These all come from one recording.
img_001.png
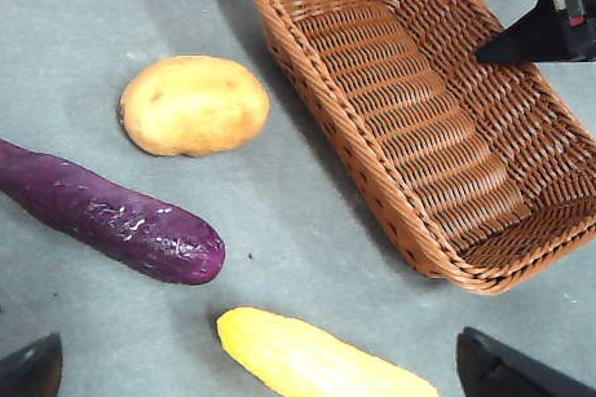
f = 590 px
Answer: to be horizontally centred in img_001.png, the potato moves right.
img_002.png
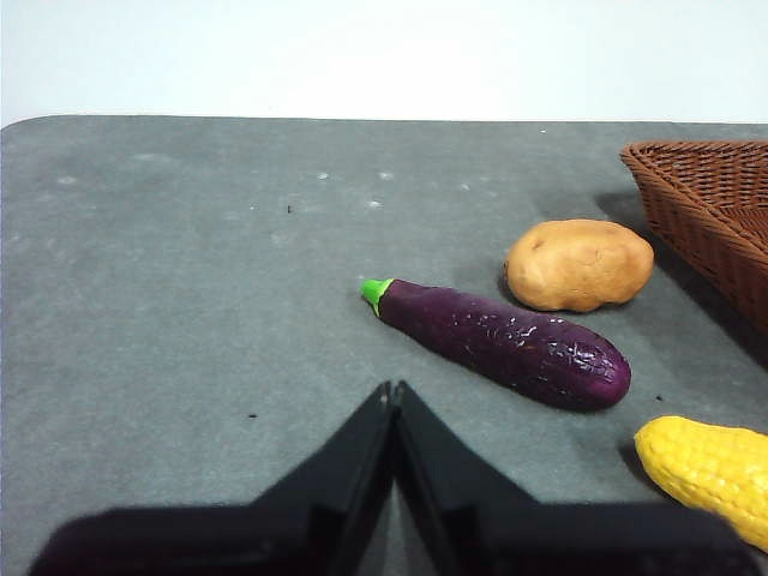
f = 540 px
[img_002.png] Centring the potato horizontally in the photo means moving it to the left.
